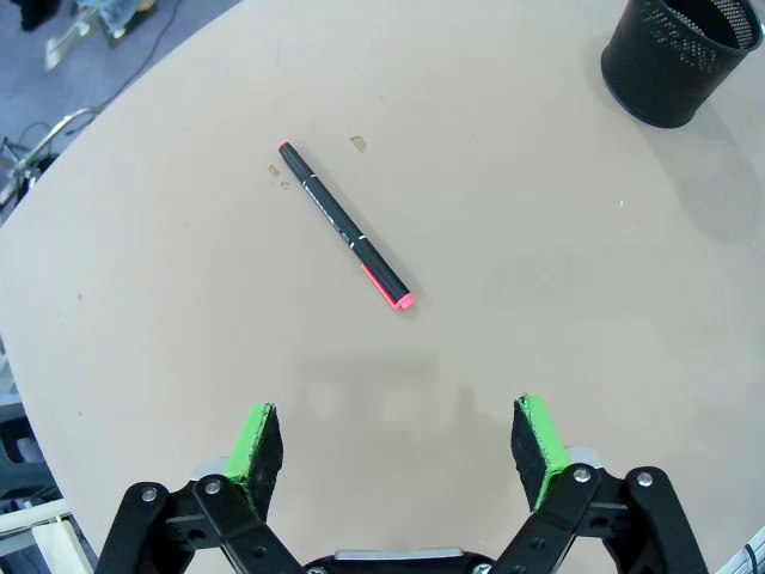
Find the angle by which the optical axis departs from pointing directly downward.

around 11°

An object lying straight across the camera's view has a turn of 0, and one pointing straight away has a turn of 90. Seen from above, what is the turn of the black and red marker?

around 52°

